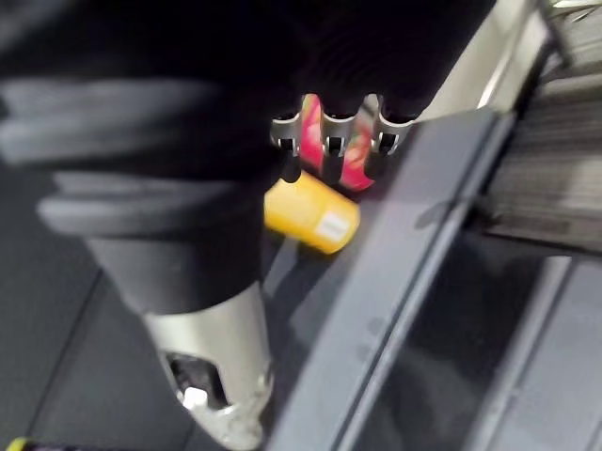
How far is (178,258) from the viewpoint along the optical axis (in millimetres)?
84

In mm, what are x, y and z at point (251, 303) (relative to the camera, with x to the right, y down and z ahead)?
(-17, 26, 112)

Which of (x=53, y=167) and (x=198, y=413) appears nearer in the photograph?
(x=53, y=167)

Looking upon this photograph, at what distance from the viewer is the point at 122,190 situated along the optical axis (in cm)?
6.8

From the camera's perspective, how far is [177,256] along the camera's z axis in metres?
0.083

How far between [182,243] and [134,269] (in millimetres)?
20

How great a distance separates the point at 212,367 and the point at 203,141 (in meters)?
0.096

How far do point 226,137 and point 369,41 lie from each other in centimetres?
3.7

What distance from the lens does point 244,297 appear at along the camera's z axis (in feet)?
0.350

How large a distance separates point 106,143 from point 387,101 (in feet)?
0.249

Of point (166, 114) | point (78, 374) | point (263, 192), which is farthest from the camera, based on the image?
point (78, 374)

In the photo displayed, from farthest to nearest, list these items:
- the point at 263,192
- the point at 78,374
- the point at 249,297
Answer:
the point at 78,374 > the point at 249,297 > the point at 263,192

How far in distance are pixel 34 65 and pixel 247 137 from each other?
0.038 metres

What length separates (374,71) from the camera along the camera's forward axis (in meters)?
0.071

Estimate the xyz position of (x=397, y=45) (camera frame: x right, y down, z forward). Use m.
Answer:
(0.023, -0.043, 0.063)

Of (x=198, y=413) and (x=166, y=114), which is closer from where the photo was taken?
(x=166, y=114)

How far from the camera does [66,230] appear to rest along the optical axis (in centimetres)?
7.3

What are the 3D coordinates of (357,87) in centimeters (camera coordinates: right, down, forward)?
(1.7, -3.9, 7.5)

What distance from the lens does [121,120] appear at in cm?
5.3

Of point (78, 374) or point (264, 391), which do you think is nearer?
point (264, 391)

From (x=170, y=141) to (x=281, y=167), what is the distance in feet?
0.106

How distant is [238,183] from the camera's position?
7.3 centimetres

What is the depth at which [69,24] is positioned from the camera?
0.128 feet
